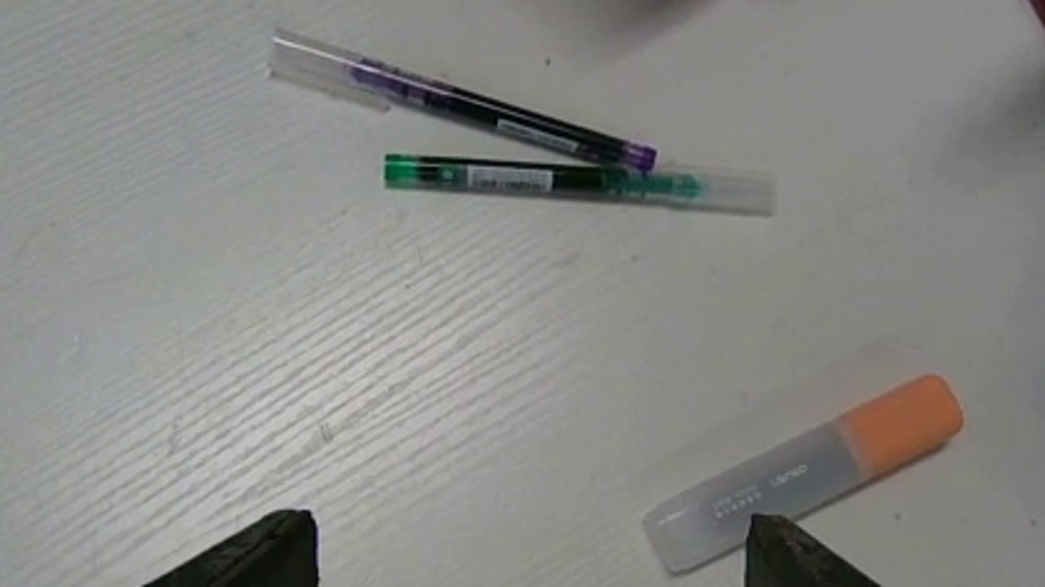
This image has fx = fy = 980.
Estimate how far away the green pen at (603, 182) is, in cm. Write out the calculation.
Actual span ≈ 14.2 cm
Edge pixels: (386, 166), (773, 195)
Span in pixels = √((773 - 386)² + (195 - 166)²) = 388 px
Distance from the camera = focal length × actual span / span in pixels = 980 × 14.2 / 388 = 35.9 cm
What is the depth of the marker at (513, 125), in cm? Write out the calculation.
Actual span ≈ 14.1 cm
Edge pixels: (271, 51), (650, 168)
Span in pixels = √((650 - 271)² + (168 - 51)²) = 397 px
Distance from the camera = focal length × actual span / span in pixels = 980 × 14.1 / 397 = 34.8 cm
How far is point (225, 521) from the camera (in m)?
0.311
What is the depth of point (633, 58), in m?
0.368
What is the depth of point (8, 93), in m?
0.329
